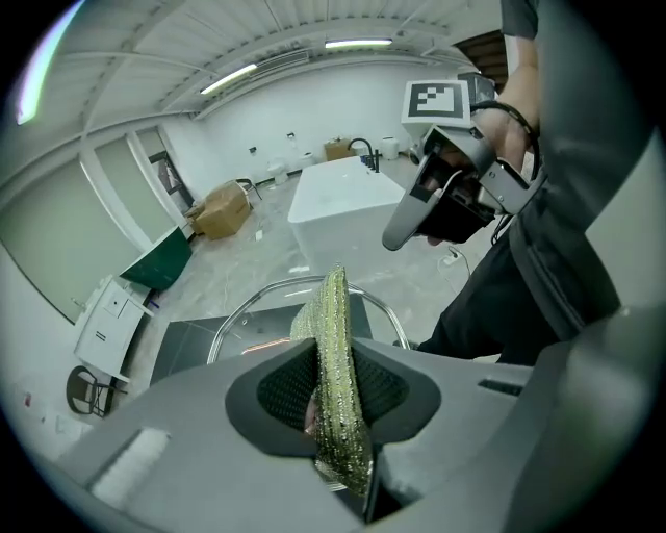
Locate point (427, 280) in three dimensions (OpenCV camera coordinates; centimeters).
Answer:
(73.5, 13.3, 107.2)

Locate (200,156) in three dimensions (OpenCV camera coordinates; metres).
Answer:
(-3.329, -2.740, 2.865)

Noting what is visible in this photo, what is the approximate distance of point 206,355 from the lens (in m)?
0.220

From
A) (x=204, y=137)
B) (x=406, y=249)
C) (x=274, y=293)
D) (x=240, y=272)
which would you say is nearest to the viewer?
(x=406, y=249)

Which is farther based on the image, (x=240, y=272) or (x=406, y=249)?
(x=240, y=272)

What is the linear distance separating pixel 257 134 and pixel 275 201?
2462 millimetres

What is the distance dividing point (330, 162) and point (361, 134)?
9.341 feet

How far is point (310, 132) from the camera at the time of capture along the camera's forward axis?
343.1cm

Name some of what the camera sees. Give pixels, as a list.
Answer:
- sponge (338, 364)

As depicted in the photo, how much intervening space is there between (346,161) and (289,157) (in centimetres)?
304.7

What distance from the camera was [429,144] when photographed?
11.6 cm

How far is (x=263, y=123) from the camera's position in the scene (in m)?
3.122

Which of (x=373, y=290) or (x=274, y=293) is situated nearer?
(x=373, y=290)

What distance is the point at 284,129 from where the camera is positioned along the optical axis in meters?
3.311

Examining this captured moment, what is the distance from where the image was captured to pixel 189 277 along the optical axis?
1.766 m

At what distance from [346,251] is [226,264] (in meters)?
1.556

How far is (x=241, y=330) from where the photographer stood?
239 mm

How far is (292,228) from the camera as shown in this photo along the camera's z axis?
0.918 meters
